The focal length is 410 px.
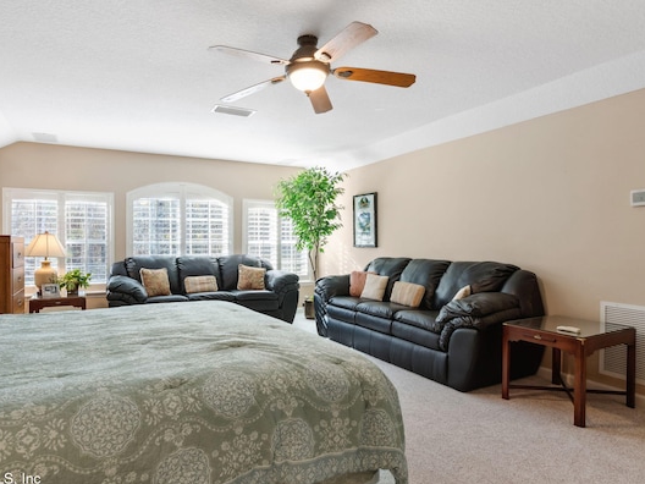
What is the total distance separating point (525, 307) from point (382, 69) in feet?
8.10

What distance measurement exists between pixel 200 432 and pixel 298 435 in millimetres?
388

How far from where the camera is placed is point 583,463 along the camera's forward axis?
2448 millimetres

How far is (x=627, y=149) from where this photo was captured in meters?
3.49

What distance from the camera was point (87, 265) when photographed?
577 centimetres

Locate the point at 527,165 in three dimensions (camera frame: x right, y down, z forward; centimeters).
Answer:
(202, -76, 424)

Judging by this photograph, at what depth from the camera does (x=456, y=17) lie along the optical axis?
8.70 feet

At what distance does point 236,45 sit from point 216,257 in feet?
13.0

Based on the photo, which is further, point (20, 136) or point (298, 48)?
point (20, 136)

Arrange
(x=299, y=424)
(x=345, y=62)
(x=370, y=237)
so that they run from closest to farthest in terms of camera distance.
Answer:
(x=299, y=424) < (x=345, y=62) < (x=370, y=237)

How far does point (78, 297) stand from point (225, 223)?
2.66m

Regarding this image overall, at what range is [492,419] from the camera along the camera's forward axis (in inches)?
119

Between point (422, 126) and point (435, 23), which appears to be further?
point (422, 126)

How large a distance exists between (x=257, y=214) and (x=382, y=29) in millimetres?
4755

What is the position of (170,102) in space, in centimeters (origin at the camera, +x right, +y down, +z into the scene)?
(-151, -139, 401)

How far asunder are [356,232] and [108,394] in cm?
545

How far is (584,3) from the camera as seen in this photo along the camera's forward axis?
99.9 inches

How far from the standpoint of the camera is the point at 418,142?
543cm

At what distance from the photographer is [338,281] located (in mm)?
5506

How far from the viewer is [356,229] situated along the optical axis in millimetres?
6625

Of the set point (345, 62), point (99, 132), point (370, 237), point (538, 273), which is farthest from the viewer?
point (370, 237)

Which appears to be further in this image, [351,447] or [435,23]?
[435,23]

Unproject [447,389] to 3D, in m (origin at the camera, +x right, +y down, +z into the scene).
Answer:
(1.07, 1.27, 3.63)
